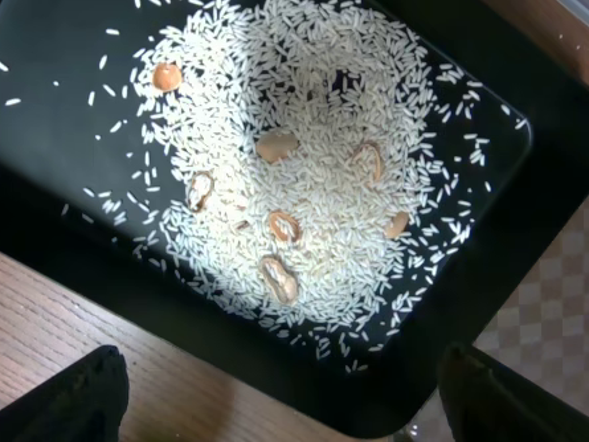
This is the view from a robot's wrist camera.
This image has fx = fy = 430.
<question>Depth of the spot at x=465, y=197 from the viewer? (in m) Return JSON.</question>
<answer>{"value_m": 0.224}</answer>
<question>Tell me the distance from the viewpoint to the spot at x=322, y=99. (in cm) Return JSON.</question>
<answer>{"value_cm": 20.3}</answer>
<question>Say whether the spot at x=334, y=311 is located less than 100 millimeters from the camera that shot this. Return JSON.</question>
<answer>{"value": false}</answer>
